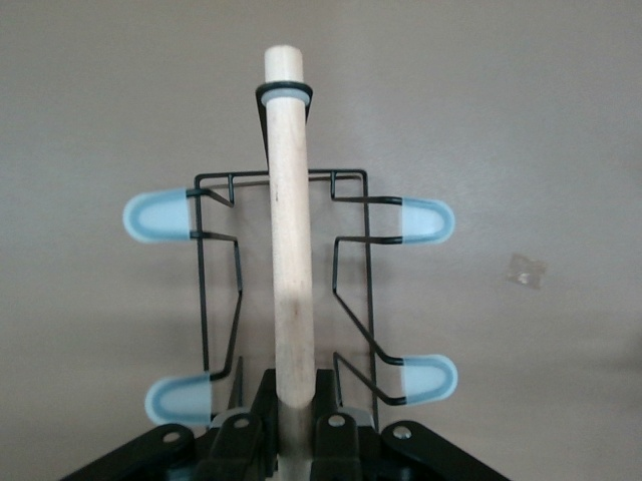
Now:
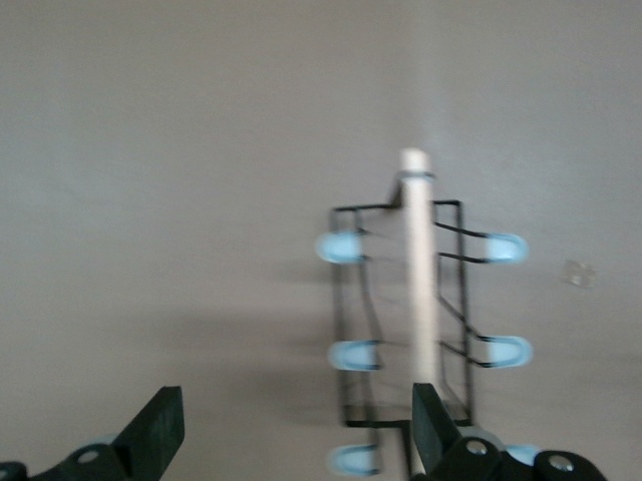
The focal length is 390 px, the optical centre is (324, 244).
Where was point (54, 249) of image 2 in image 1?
out of view
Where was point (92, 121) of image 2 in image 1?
out of view
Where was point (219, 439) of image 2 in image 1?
out of view
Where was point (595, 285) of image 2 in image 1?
[544, 285]
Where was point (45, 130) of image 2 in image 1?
out of view
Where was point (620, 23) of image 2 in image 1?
out of view
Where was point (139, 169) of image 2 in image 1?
out of view
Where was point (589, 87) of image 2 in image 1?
[536, 48]
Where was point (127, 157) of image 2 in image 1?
out of view
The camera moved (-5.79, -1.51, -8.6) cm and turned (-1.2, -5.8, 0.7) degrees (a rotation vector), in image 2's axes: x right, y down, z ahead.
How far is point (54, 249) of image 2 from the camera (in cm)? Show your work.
In image 1: out of view, so can't triangulate
Depth ≈ 45.2 cm
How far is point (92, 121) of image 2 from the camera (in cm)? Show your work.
In image 1: out of view, so can't triangulate
Depth ≈ 44.7 cm
